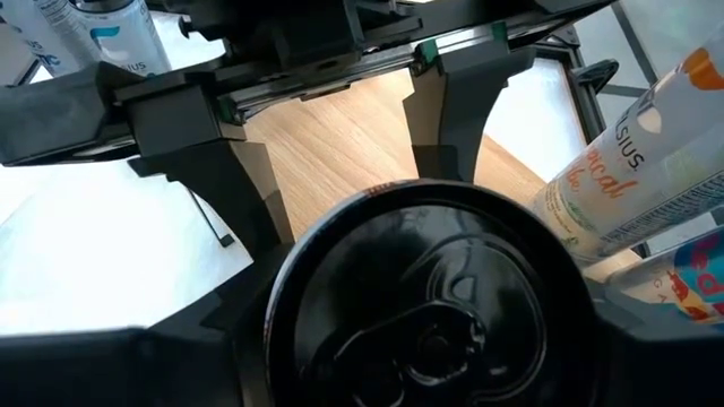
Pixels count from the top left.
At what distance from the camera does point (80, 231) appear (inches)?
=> Roughly 14.6 in.
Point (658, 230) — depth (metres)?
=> 0.172 m from the camera.
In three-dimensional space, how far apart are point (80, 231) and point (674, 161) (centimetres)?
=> I'd say 46.9 cm.
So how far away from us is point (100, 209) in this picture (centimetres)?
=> Its depth is about 38.3 cm.
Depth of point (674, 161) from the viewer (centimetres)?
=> Depth: 14.5 cm.
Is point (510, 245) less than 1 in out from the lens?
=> No.
